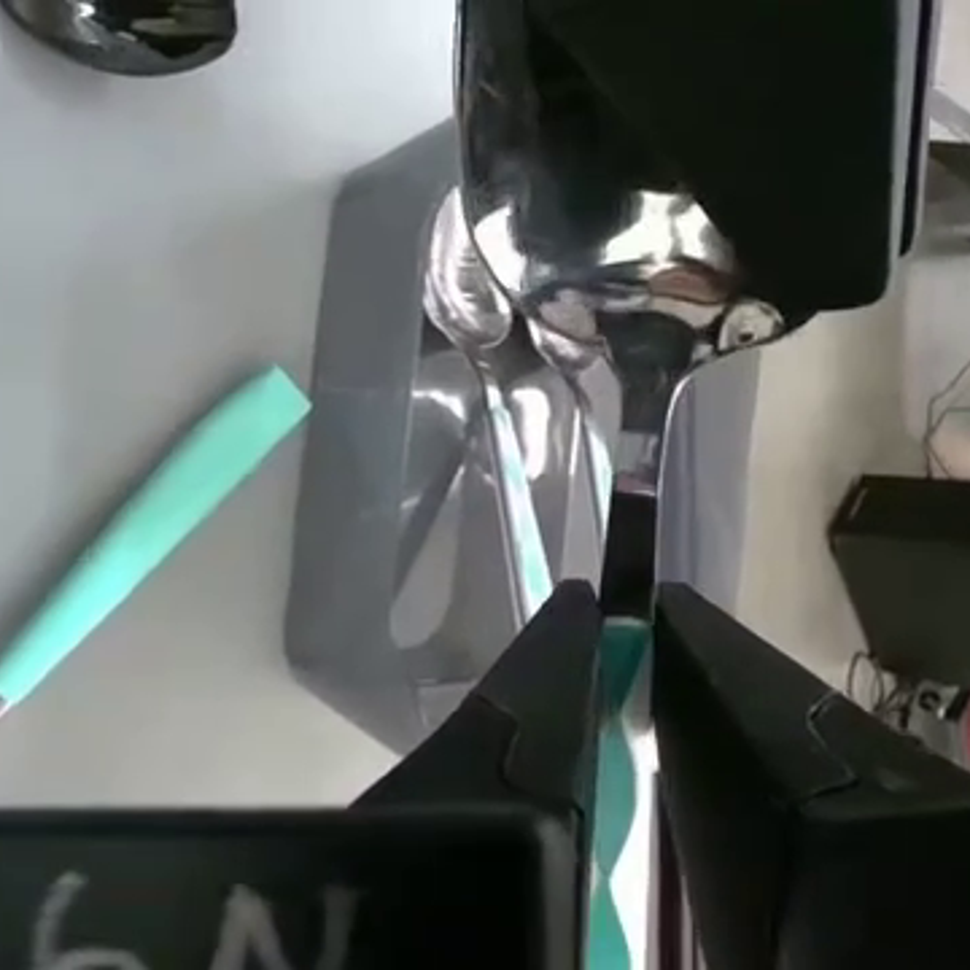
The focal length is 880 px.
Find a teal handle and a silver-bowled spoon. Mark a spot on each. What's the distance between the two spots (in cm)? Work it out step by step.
Teal handle: at (144, 551), depth ~ 22.8 cm
Silver-bowled spoon: at (586, 270), depth ~ 10.1 cm
Difference across the image ~ 12.0 cm
Depth difference = 22.8 - 10.1 = 12.7 cm
Straight-line distance = sqrt(difference across the image**2 + depth difference**2) = sqrt(12.0**2 + 12.7**2) = 17.5 cm
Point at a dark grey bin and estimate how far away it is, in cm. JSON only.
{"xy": [375, 405], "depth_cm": 24.8}
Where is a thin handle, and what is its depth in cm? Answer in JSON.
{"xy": [626, 599], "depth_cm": 10.5}
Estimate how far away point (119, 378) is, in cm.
23.3
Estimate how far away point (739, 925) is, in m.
0.078
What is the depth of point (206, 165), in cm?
24.7
